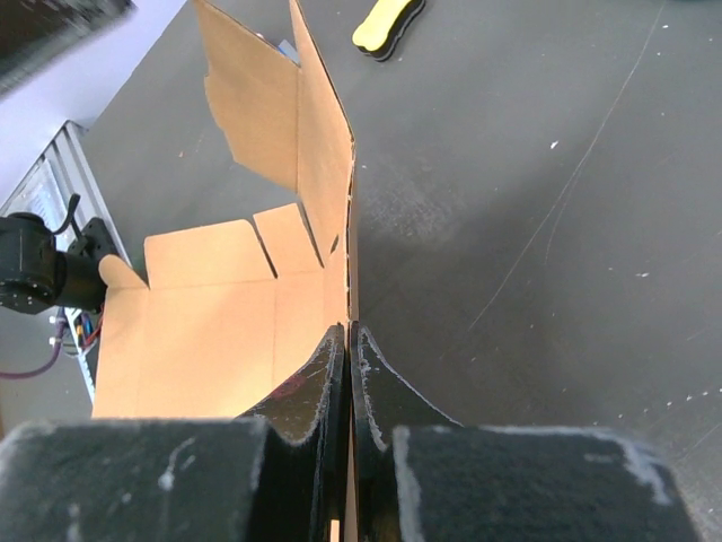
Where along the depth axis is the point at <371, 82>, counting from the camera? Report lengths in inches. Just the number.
16.5

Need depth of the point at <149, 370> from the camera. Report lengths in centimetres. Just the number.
43.1

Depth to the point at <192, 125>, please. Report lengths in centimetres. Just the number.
53.1

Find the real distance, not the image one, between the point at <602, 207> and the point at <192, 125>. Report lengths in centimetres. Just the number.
45.5

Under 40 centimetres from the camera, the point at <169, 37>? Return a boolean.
False

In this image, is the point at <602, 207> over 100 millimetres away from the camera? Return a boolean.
True

